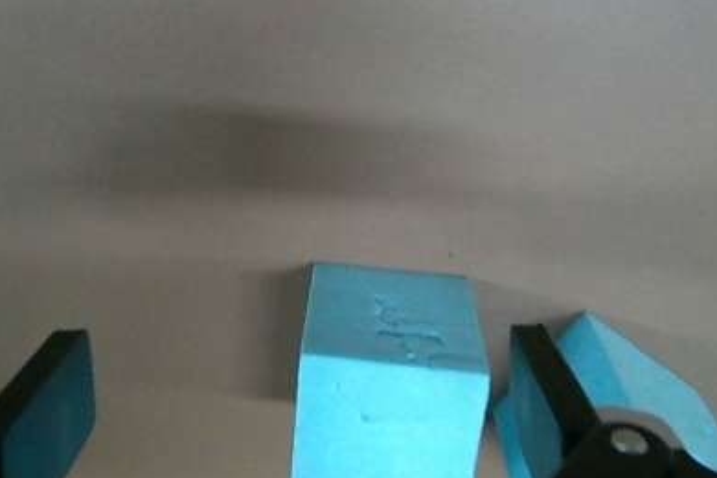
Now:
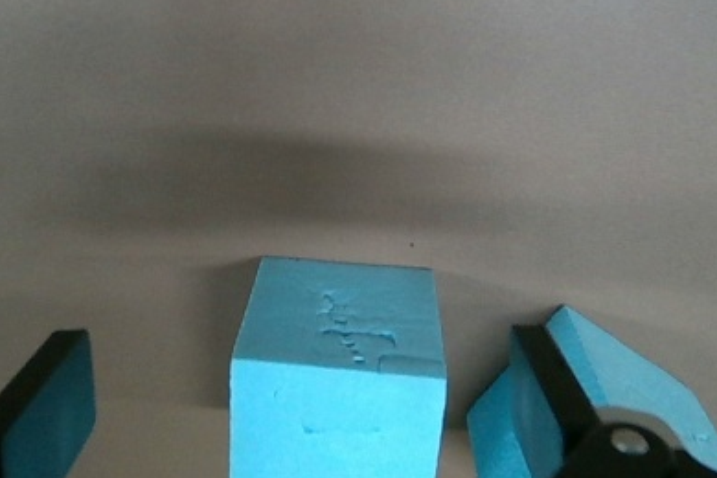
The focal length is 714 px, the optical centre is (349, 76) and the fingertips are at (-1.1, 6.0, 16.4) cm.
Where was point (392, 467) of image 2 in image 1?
[438, 454]
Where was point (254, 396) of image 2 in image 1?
[319, 387]
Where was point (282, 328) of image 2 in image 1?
[341, 328]
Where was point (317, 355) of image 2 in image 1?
[374, 353]
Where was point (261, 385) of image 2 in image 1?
[326, 377]
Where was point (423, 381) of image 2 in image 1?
[469, 377]
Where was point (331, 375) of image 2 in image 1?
[388, 370]
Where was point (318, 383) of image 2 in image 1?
[376, 377]
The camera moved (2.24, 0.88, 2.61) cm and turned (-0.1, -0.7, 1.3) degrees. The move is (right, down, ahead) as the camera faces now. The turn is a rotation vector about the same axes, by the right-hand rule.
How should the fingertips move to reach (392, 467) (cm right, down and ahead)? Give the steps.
Same point in image 1: (438, 454)
Lens distortion: small
With the camera's turn undone = (438, 454) rotated by (0.1, 0.7, -1.3) degrees = (455, 451)
Shift in x = 455 - 392 = 63 px
Pixels from centre = 455 - 349 = 106 px
Depth = (focal length · move right - pixels from centre · move ahead) / shift = (714 · 2.24 - 106 · 2.61) / 63 = (1599.36 - 276.66) / 63 = 1322.7 / 63 = 21.0 cm
Right of the camera = (x - centre x) · depth / focal length = (392 - 349) · 21.0 / 714 = 1.3 cm
Down from the camera = (y - centre y) · depth / focal length = (467 - 76) · 21.0 / 714 = 11.5 cm
From the fingertips = (right, down, depth) - fingertips = (1.3, 11.5, 21.0) - (-1.1, 6.0, 16.4) = (2.4, 5.5, 4.6) cm
Would closing now pinch that exact spot? no
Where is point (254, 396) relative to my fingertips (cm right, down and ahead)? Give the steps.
Same point in image 1: (319, 387)
Lens distortion: small
With the camera's turn undone = (319, 387) rotated by (0.1, 0.7, -1.3) degrees = (335, 386)
Shift in x = 335 - 254 = 81 px
Pixels from centre = 335 - 349 = -14 px
Depth = (focal length · move right - pixels from centre · move ahead) / shift = (714 · 2.24 - (-14) · 2.61) / 81 = (1599.36 - (-36.54)) / 81 = 1635.9 / 81 = 20.2 cm
Right of the camera = (x - centre x) · depth / focal length = (254 - 349) · 20.2 / 714 = -2.7 cm
Down from the camera = (y - centre y) · depth / focal length = (396 - 76) · 20.2 / 714 = 9.1 cm
From the fingertips = (right, down, depth) - fingertips = (-2.7, 9.1, 20.2) - (-1.1, 6.0, 16.4) = (-1.6, 3.1, 3.8) cm
Would closing now pinch that exact spot? no
